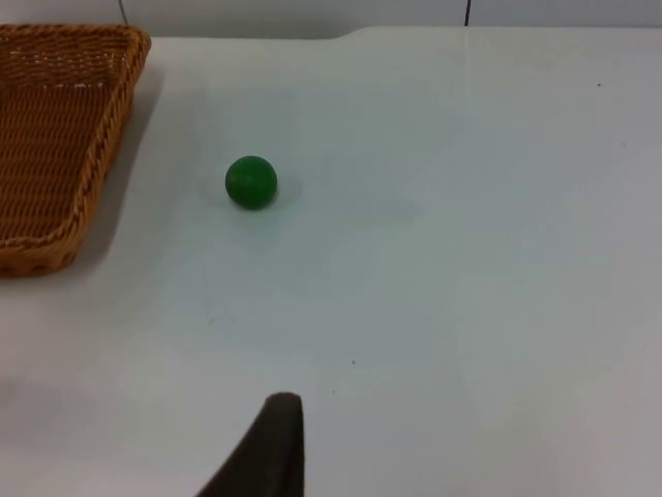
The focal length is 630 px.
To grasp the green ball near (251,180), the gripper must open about 4.3 cm.
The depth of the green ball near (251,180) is 52.6 cm.
